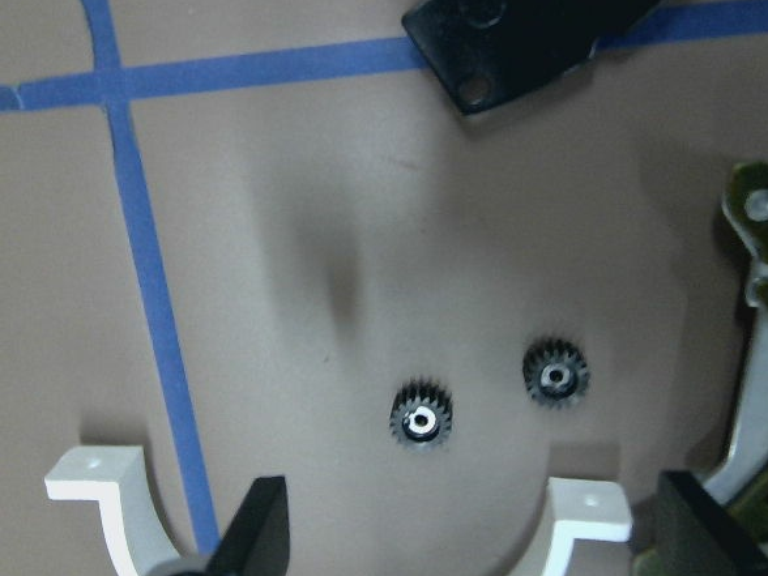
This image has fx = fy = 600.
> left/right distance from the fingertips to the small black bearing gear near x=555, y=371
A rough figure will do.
Probably 3 centimeters to the right.
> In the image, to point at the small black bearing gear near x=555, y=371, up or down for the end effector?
Up, as the camera sees it.
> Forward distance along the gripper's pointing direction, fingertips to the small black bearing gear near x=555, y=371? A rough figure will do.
Looks like 5 centimeters.
